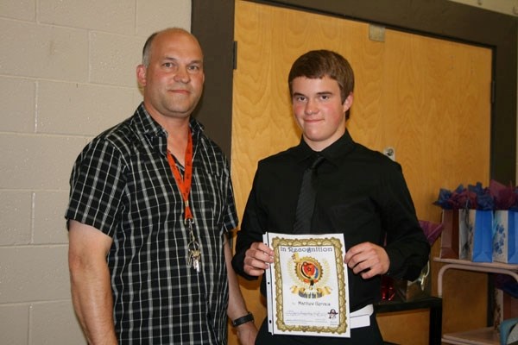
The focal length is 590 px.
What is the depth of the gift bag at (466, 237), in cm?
337.7
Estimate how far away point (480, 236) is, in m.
3.27
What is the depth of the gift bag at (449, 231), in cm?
347.1
